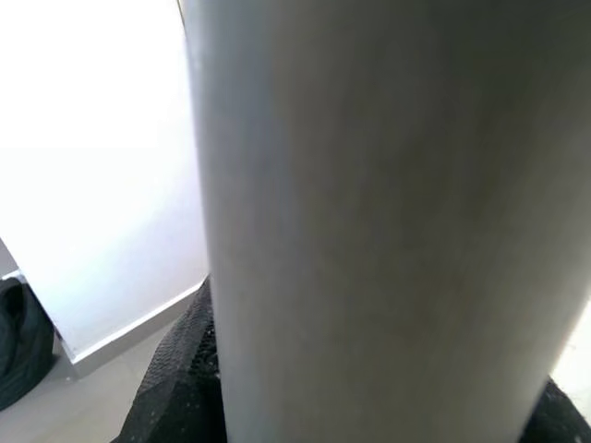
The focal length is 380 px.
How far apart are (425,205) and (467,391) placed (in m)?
0.034

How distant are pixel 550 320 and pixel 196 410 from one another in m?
0.054

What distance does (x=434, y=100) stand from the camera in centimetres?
3.3

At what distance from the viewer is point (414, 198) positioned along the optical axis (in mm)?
36

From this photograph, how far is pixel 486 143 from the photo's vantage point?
3.4 centimetres

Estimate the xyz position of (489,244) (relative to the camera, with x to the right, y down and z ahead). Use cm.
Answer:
(2.0, 0.3, 3.9)

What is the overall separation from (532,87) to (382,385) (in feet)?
0.127

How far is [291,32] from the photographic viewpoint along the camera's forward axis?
0.033 meters

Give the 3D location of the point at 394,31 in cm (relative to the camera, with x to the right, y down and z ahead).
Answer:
(0.8, -1.6, 3.2)

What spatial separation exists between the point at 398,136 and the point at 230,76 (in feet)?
0.057

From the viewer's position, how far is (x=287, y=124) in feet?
0.116

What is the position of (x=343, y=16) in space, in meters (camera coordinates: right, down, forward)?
(0.004, -0.018, 0.032)

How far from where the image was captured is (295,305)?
0.045 metres

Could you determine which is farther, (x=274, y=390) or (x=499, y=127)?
(x=274, y=390)

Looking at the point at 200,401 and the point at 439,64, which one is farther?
the point at 200,401

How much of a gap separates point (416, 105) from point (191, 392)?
0.183 feet

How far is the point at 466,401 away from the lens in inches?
2.19

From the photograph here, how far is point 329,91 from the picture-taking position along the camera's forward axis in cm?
3.4

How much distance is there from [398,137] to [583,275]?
0.100ft

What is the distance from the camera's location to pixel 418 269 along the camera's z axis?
1.55 inches
